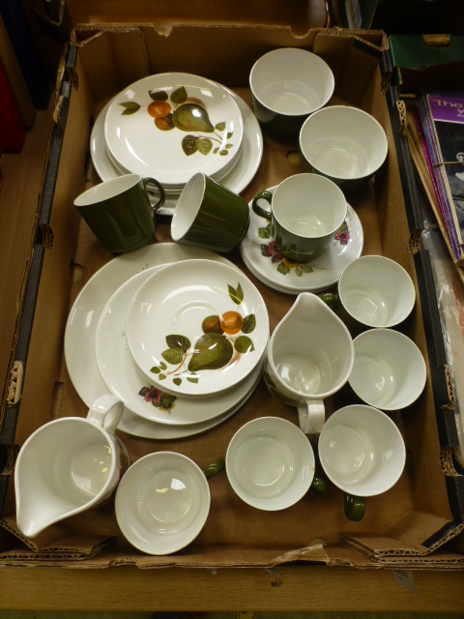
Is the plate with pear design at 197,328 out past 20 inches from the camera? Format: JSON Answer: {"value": true}
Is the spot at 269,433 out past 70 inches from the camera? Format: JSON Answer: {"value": false}
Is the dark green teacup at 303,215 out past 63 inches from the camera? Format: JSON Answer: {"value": false}
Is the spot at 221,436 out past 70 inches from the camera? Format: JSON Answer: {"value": false}
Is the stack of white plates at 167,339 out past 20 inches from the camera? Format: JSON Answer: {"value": true}
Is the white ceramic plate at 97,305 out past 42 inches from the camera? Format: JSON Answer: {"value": false}
